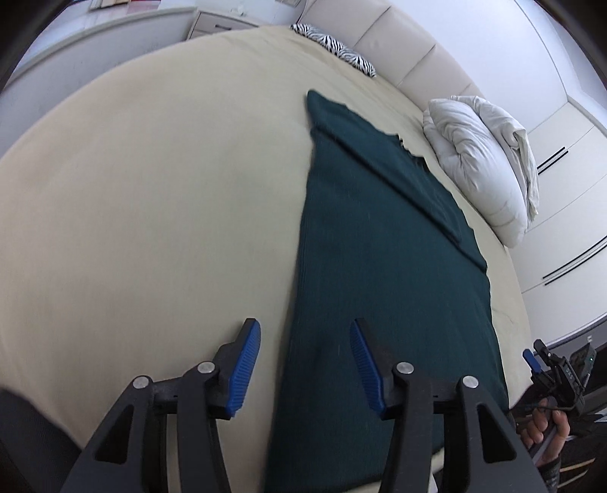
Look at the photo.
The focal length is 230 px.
In this image, the spot at pixel 310,123 is behind the spot at pixel 290,335 by roughly 5 inches.
As far as I can tell, the spot at pixel 448,88 is 45 inches from the camera.
Taking depth into account, the spot at pixel 310,123 and the spot at pixel 168,221 are 9 inches apart.
From the camera's viewpoint, the farther of the spot at pixel 245,206 and the spot at pixel 153,209 is the spot at pixel 245,206.
The spot at pixel 129,245 lies at roughly 4 inches from the camera.
The camera sees the spot at pixel 168,221 at a depth of 5 inches.
